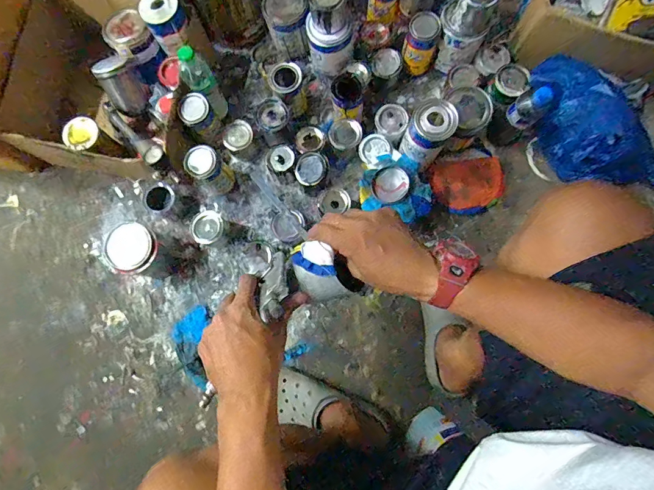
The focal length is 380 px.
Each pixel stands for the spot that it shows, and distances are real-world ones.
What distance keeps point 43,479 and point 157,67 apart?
947 mm

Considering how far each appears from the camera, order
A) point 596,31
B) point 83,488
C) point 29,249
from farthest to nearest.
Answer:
point 29,249, point 83,488, point 596,31

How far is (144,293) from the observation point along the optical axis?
0.871 metres

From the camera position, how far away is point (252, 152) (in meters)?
0.905

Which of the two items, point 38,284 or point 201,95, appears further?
point 38,284

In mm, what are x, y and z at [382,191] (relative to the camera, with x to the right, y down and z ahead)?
(111, -108, 771)

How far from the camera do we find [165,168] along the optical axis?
732 millimetres

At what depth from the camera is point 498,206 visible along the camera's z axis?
0.872 m

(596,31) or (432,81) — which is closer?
(596,31)

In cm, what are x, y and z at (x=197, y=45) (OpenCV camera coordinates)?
(-29.9, -46.2, 87.1)

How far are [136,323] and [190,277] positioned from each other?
158mm

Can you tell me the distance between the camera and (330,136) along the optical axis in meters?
0.844

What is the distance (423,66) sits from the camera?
883mm

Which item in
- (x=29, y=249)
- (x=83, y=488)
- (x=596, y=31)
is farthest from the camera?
(x=29, y=249)

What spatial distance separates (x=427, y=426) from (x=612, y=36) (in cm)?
82.1

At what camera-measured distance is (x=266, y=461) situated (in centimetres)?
36.7

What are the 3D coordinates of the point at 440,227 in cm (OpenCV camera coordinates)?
(25.7, -4.1, 86.3)

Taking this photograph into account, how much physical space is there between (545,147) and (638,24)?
9.76 inches

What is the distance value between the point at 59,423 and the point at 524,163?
1.204 metres

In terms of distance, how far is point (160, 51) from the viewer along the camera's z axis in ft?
2.793

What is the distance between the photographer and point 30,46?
837 mm

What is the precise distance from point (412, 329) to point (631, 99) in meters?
0.663
